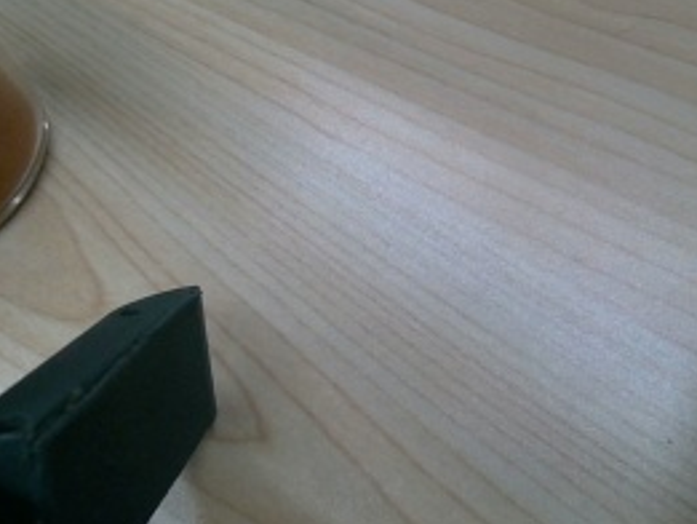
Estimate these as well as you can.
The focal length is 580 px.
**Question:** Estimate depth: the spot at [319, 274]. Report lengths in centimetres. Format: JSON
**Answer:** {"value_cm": 9.5}

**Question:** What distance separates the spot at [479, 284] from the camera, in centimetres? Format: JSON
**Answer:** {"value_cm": 9.0}

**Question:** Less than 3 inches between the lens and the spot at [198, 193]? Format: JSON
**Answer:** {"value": false}

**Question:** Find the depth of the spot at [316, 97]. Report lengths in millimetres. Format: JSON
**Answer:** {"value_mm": 113}

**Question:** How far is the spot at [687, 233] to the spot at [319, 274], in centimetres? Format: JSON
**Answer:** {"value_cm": 6.1}

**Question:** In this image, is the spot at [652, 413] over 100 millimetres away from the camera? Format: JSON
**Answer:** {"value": false}

